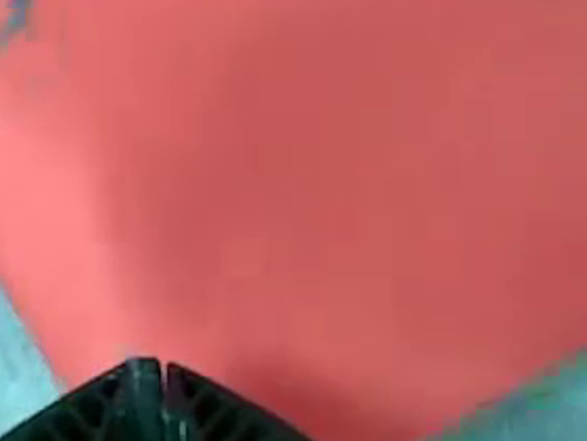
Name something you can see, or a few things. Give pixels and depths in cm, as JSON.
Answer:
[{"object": "red shirt", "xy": [393, 57], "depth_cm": 17.9}]

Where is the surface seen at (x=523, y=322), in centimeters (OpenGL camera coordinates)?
(4.4, -2.0, -18.9)

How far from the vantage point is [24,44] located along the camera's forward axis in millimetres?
173

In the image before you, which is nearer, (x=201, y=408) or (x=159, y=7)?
(x=201, y=408)

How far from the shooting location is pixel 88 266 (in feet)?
0.581

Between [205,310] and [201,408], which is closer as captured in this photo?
[201,408]

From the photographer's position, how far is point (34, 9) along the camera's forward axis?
0.565ft

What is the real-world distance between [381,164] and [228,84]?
0.105 feet

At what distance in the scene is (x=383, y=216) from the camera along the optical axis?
0.593 feet

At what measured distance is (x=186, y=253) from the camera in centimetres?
17.6

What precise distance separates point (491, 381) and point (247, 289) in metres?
0.052

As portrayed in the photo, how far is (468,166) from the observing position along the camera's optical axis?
0.182 m

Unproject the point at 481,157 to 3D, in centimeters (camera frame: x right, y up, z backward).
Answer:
(3.5, 1.2, -18.2)

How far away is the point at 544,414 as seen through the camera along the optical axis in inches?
7.91

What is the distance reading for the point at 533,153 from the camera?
0.184m

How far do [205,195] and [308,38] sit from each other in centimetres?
3.4

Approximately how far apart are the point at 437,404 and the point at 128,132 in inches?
3.12
